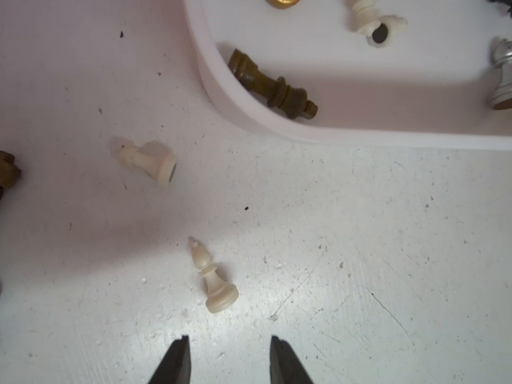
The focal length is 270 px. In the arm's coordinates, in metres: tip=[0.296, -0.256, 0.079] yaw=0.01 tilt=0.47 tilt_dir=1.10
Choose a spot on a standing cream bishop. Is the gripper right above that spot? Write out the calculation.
Standing cream bishop: pixel (215, 276)
Going straight down, the gripper lands at: (202, 288)
Error right in the image: about 0.007 m
Error up in the image: about 0.007 m
Image right, in the arm's axes = (cos(yaw), sin(yaw)) = (cos(0.01), sin(0.01)) = (1.000, 0.010)
Image up, in the arm's axes = (-sin(yaw), cos(yaw)) = (-0.010, 1.000)
Move = error right * image right + error up * image up = 0.007 * (1.000, 0.010) + 0.007 * (-0.010, 1.000) = (0.007, 0.007) m
Goal = tip + move = (0.296, -0.256) + (0.007, 0.007) = (0.303, -0.249) m
Length of the move = sqrt(0.007^2 + 0.007^2) = 0.010 m
Lined up (within 0.02 m)? 0.010 < 0.02, so yes
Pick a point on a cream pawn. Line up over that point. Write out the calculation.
Cream pawn: pixel (146, 160)
Going straight down, the gripper lands at: (202, 288)
Error right in the image: about -0.029 m
Error up in the image: about 0.067 m
Image right, in the arm's axes = (cos(yaw), sin(yaw)) = (cos(0.01), sin(0.01)) = (1.000, 0.010)
Image up, in the arm's axes = (-sin(yaw), cos(yaw)) = (-0.010, 1.000)
Move = error right * image right + error up * image up = -0.029 * (1.000, 0.010) + 0.067 * (-0.010, 1.000) = (-0.030, 0.067) m
Goal = tip + move = (0.296, -0.256) + (-0.030, 0.067) = (0.266, -0.189) m
Length of the move = sqrt((-0.030)^2 + 0.067^2) = 0.073 m
Already lined up (within 0.02 m)? 0.073 >= 0.02, so no
